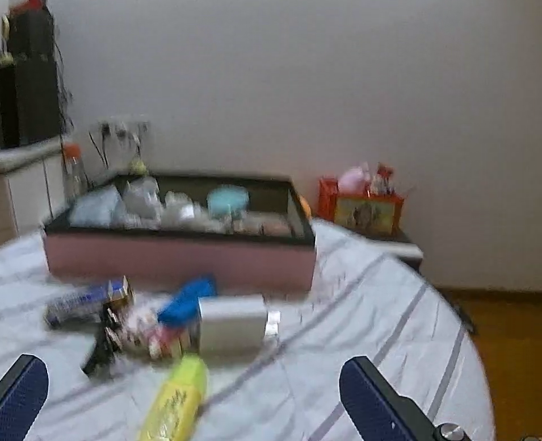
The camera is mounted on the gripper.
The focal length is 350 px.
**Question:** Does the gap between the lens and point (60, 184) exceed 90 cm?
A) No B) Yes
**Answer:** B

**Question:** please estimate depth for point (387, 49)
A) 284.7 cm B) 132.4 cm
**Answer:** B

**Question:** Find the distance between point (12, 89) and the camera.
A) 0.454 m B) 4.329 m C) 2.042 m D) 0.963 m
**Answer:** D

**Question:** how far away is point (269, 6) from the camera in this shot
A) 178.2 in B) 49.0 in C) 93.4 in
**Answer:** B

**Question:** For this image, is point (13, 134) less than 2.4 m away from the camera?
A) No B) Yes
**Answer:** B

